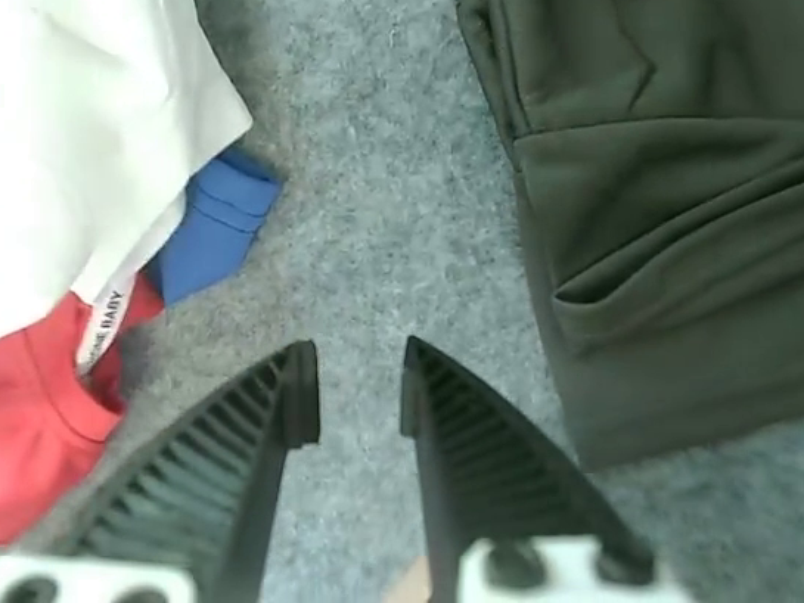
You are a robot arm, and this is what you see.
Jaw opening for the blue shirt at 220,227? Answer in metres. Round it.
0.02 m.
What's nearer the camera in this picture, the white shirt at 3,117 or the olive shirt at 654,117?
The white shirt.
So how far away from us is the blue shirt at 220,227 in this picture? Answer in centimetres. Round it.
21 cm.
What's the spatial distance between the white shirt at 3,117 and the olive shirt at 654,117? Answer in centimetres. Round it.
17 cm.
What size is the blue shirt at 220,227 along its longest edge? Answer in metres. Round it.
0.05 m.
